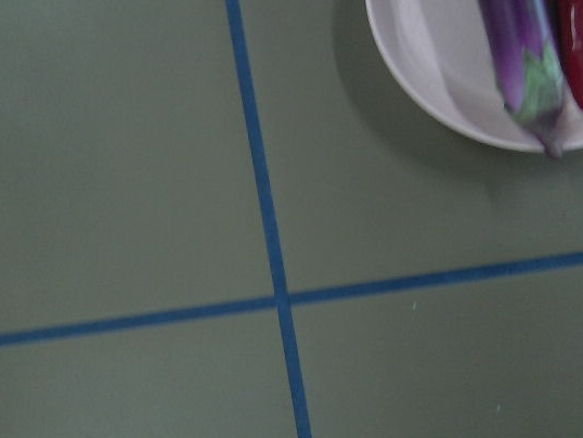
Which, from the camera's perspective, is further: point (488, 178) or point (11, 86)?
point (11, 86)

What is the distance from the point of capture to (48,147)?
0.38 metres

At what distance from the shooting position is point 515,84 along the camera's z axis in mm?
306

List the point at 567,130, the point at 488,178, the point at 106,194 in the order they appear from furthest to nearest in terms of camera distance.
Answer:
the point at 106,194, the point at 488,178, the point at 567,130

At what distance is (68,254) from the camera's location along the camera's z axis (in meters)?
0.38

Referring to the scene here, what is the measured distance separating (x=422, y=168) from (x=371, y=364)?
0.477 feet

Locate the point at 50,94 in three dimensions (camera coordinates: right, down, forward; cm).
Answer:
(-17.7, -9.1, 37.4)

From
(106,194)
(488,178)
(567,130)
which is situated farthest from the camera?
(106,194)

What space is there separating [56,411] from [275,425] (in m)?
0.16

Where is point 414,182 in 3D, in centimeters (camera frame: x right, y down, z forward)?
(8.7, -2.6, 35.3)

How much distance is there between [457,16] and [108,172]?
271 millimetres

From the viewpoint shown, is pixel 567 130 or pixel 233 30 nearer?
pixel 567 130

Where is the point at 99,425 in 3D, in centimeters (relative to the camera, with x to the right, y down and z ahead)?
(-14.2, 15.3, 38.0)

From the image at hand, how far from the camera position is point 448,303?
14.09 inches

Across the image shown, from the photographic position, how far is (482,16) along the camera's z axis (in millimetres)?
332

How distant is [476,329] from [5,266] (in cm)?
34.7

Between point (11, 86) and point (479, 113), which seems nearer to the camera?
point (479, 113)

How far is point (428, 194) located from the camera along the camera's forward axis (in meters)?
0.35

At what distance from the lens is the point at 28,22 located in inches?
14.74

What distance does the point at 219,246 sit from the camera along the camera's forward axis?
1.209 ft

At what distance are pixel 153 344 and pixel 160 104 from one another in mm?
175

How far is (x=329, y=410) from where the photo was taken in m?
0.37

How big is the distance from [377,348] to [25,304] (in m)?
0.26
